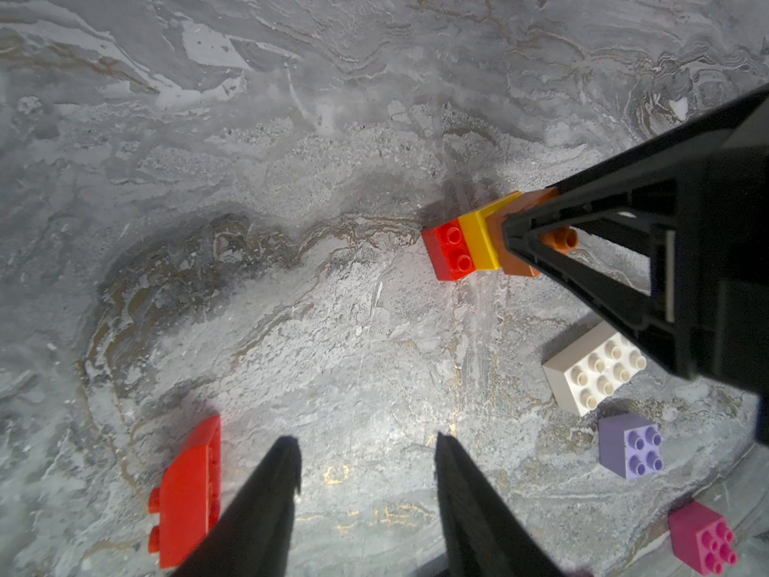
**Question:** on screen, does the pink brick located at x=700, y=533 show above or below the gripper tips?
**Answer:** Below

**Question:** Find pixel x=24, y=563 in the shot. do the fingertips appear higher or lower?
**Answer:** Higher

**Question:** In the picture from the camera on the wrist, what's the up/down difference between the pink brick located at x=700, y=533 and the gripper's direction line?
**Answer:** Down: 17.9 centimeters

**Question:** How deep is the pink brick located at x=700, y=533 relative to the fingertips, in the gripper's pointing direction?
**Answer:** ~6.8 centimeters

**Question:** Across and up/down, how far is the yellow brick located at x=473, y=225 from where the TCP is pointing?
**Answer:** Right: 5.7 centimeters and up: 3.1 centimeters

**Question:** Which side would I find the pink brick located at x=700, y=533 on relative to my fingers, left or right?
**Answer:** Right

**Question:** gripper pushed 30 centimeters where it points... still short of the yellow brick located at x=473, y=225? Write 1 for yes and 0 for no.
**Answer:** 0

